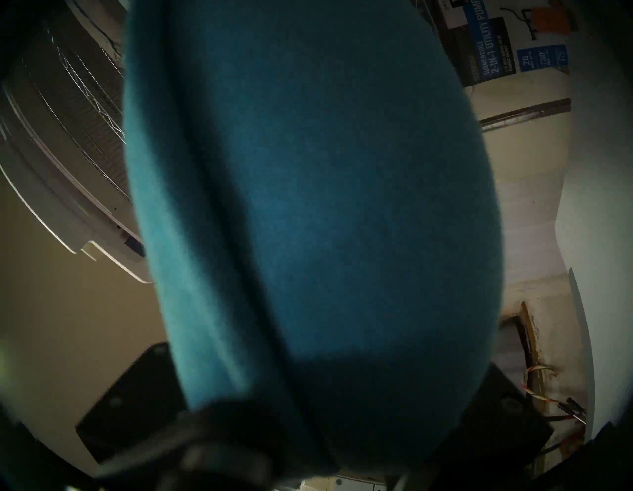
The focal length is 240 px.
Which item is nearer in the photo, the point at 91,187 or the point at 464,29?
the point at 464,29

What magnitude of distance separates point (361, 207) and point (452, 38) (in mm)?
499

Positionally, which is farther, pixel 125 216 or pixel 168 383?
pixel 125 216

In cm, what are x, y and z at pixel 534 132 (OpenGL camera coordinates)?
(84.6, 42.6, -76.1)

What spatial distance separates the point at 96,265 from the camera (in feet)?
4.682

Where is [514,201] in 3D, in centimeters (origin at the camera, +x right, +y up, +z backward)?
(94.2, 19.9, -102.2)

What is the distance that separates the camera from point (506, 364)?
128.5 centimetres

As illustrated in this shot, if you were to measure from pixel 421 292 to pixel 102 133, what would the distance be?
1095 millimetres

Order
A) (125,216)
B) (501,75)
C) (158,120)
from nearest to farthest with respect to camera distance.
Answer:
(158,120) → (501,75) → (125,216)

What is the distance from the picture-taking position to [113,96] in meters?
0.564

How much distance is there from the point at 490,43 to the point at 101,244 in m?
1.180

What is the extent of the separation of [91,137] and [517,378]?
7.731 ft

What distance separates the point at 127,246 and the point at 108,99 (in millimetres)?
507

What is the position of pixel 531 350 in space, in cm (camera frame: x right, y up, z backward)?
(135.1, -66.8, -125.1)

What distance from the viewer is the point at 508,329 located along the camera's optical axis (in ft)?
4.881

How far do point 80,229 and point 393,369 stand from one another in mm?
1021

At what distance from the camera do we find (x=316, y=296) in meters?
0.055

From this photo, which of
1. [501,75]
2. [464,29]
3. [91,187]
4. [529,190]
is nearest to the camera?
[464,29]

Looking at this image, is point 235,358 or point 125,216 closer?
point 235,358

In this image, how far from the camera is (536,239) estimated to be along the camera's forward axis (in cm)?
113.4

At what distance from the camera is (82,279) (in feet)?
4.431

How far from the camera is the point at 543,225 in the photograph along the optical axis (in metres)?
1.068

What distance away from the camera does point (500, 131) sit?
0.806 meters
